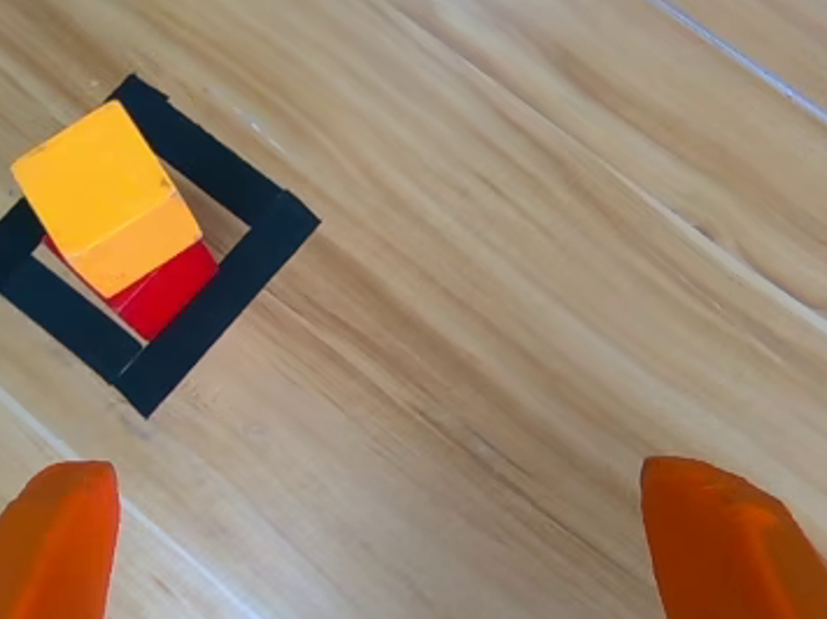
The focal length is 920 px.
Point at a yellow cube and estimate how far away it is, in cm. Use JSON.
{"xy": [103, 198], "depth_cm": 27.5}
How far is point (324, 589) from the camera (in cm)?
33.3
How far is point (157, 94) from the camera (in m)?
0.368
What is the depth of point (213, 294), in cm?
35.3
